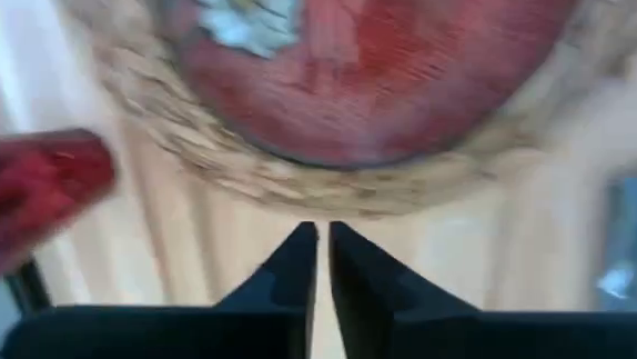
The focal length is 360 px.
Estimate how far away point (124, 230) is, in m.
0.34
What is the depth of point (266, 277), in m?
0.07
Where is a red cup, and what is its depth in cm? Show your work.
Position in the image: (14, 183)
Edge pixels: (14, 137), (26, 258)
Size in the image = sqrt((26 - 14)^2 + (258 - 137)^2) = 122 px
True size ≈ 8.4 cm
Distance = focal length * true size / size in the image = 360 * 8.4 / 122 = 24.8 cm
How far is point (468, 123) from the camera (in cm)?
20.7
